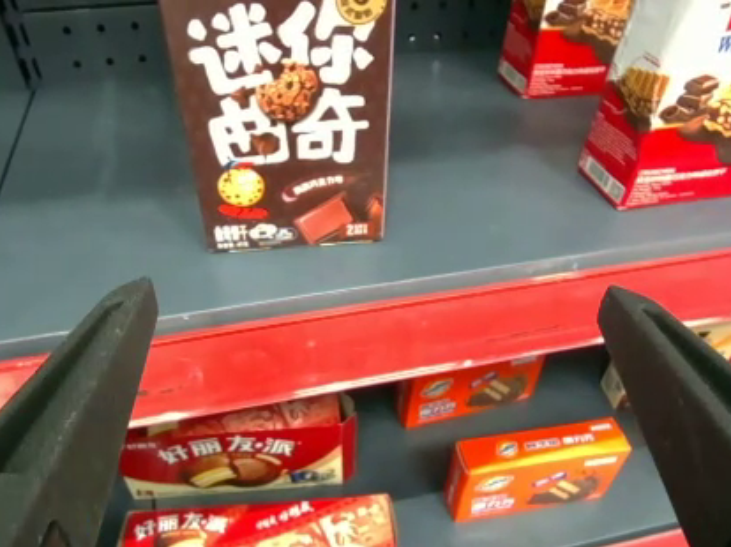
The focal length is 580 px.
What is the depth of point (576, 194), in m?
0.330
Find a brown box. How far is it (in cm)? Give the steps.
Position in the image: (279, 60)
Edges: (186, 126), (387, 126)
Size in the image = 387 - 186 = 201 px
True size ≈ 8.7 cm
Depth = focal length × true size / size in the image = 580 × 8.7 / 201 = 25.1 cm
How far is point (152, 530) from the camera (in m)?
0.494
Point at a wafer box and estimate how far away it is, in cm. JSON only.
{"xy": [726, 62], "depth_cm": 26.8}
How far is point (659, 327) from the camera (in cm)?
10.4
